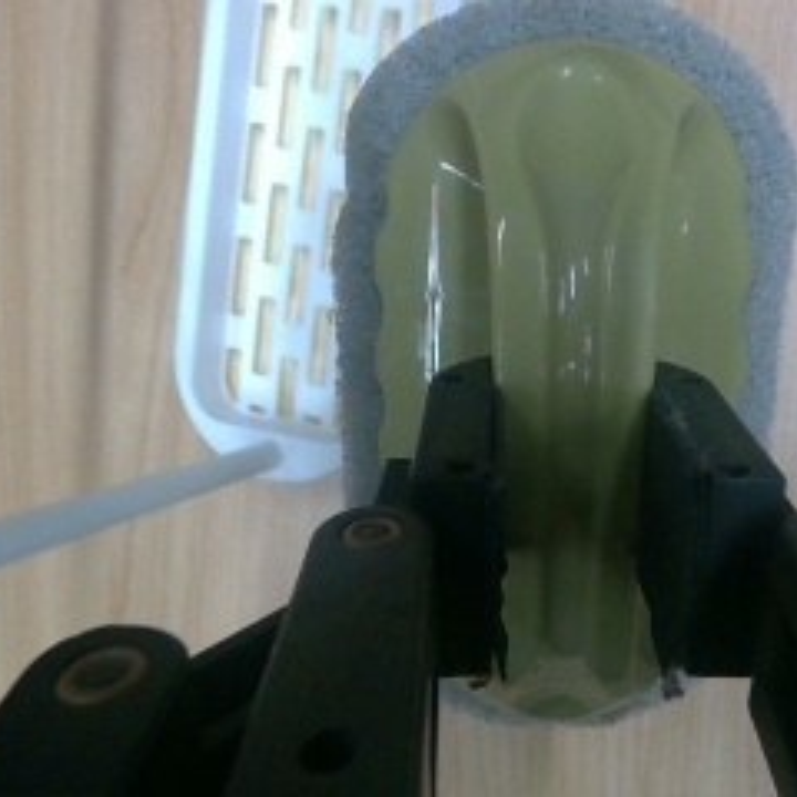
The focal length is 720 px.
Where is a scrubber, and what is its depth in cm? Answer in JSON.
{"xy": [569, 220], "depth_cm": 9.2}
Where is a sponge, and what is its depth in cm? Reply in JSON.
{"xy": [675, 48], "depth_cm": 11.0}
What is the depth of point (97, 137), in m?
0.23
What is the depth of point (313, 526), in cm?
22.6
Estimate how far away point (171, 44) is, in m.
0.22
